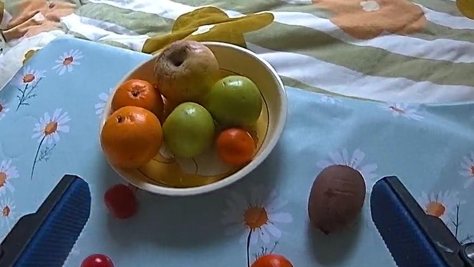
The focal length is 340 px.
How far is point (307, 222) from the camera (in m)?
0.28
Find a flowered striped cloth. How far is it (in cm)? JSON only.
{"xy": [391, 16], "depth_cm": 72.1}
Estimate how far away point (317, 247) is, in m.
0.26
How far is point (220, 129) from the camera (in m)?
0.33
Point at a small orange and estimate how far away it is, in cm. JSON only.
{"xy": [131, 137], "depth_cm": 28.6}
